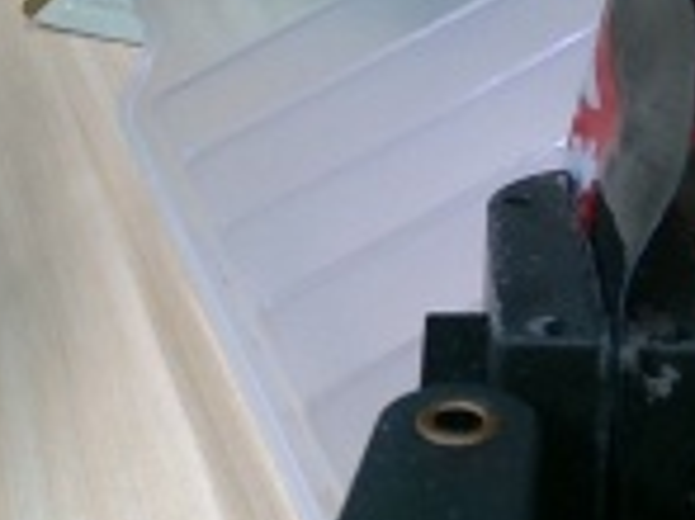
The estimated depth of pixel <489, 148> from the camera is 22.3 centimeters.
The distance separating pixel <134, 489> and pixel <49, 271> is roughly 8.7 centimeters.
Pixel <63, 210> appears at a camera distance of 33.3 centimeters.
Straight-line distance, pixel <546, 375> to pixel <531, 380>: 0.1 centimeters.
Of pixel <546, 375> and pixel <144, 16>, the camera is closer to pixel <546, 375>.
